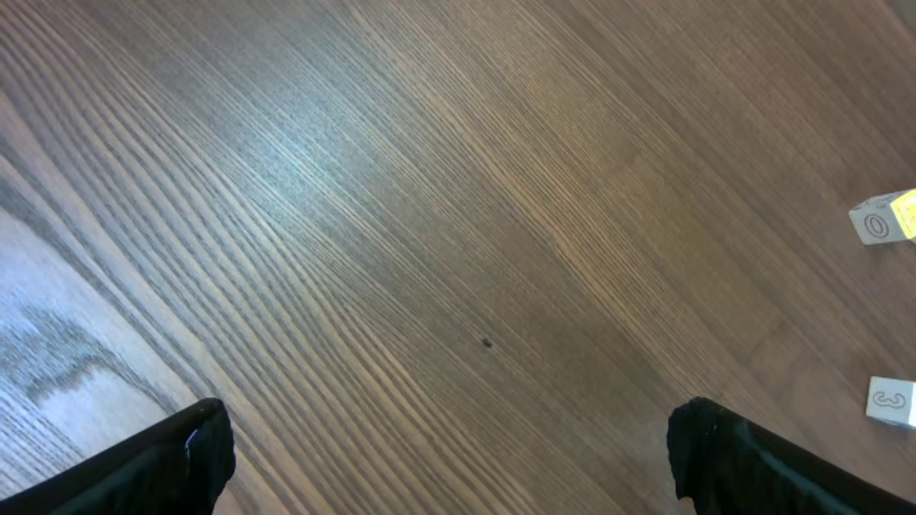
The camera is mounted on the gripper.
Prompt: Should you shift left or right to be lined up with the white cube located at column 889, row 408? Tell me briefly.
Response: right

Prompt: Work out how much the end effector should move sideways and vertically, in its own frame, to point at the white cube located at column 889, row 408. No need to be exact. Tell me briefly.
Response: The gripper should go 12 in right and 7 in down.

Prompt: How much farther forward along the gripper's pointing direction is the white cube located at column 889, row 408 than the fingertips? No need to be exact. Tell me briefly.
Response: 7 in.

